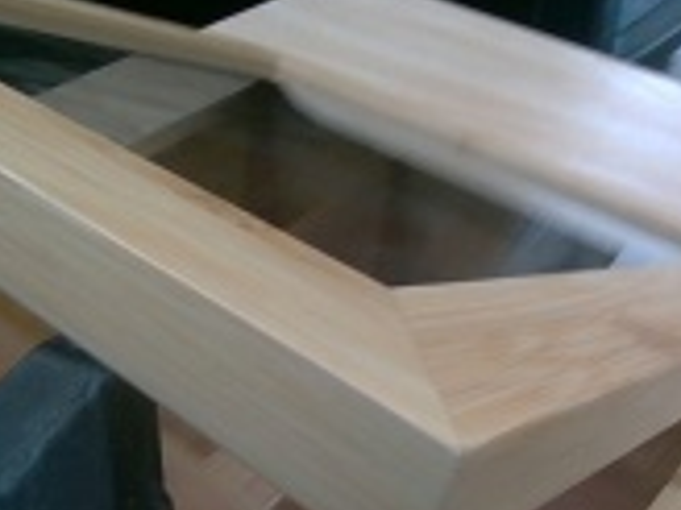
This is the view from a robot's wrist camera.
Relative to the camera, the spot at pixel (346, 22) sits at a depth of 597 mm.
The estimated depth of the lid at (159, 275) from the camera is 81 mm.
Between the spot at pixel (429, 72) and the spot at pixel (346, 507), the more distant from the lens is the spot at pixel (429, 72).
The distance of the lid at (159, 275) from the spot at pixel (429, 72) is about 475 mm.
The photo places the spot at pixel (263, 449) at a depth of 76 mm.
